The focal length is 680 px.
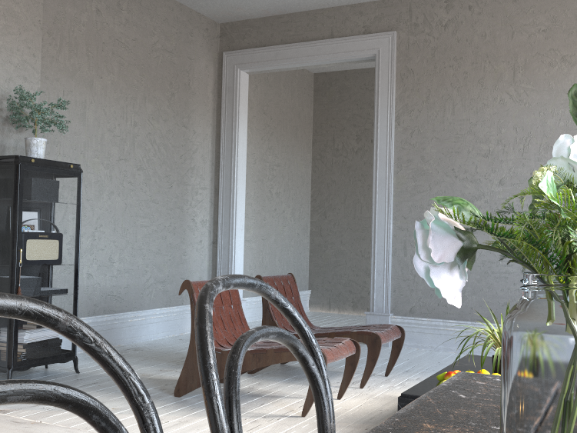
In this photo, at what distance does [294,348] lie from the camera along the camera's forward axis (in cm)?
114

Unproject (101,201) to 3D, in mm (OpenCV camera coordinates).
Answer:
(-1599, -125, 5854)

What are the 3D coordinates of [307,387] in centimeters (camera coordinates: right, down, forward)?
(13, 113, 450)

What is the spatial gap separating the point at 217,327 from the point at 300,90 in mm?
5509

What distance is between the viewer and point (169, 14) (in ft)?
21.8

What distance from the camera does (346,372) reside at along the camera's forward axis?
4.15 meters

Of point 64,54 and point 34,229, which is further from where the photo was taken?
point 64,54

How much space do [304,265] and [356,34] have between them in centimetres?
362

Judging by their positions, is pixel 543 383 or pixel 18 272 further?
pixel 18 272

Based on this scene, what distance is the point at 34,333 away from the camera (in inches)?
175

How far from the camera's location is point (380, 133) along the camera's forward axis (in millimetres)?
6471

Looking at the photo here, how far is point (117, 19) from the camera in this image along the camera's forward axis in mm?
6013

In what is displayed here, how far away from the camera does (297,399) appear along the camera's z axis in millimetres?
4145

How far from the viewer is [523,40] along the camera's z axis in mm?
5916

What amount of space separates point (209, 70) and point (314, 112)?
8.24 feet

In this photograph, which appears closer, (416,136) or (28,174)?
(28,174)

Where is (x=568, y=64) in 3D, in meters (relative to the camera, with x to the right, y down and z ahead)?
(2.37, -1.28, 5.73)

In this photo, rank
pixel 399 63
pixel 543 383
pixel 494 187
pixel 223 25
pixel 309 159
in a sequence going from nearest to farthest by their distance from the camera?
pixel 543 383, pixel 494 187, pixel 399 63, pixel 223 25, pixel 309 159

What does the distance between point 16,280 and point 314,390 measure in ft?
11.8

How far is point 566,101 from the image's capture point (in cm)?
573

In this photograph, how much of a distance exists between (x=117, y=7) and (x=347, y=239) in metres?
4.43

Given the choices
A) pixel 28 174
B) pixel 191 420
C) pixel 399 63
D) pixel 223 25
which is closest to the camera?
pixel 191 420

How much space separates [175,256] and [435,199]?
6.24 m
